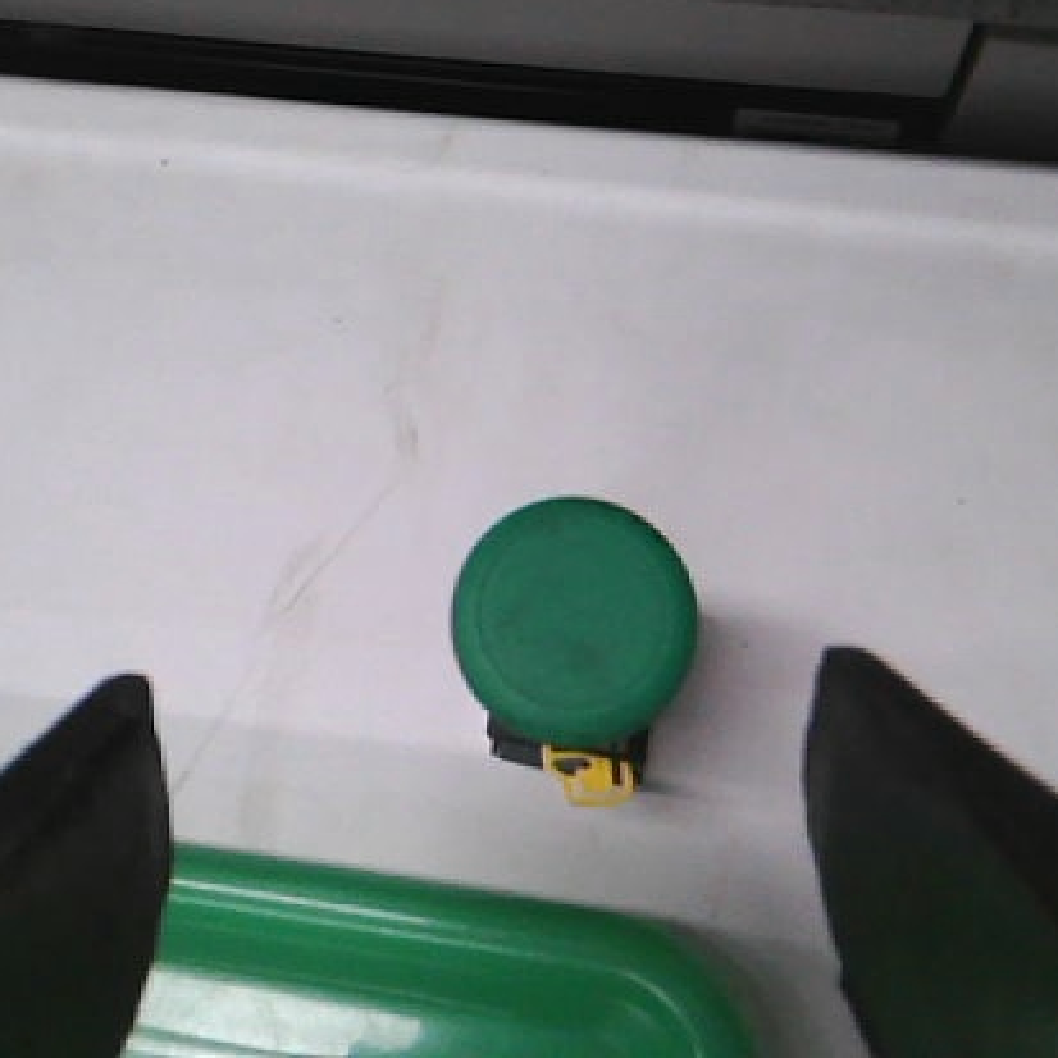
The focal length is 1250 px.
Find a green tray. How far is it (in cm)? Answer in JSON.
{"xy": [285, 956], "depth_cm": 22.7}
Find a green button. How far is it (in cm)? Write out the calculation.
Position in the image: (575, 608)
Edges: (575, 498), (575, 746)
Apparent size = 746 - 498 = 248 px
Actual size ≈ 3.7 cm
Distance = focal length * actual size / apparent size = 1250 * 3.7 / 248 = 18.6 cm
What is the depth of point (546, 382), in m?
0.280
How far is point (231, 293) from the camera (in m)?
0.295
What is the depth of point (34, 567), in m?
0.273
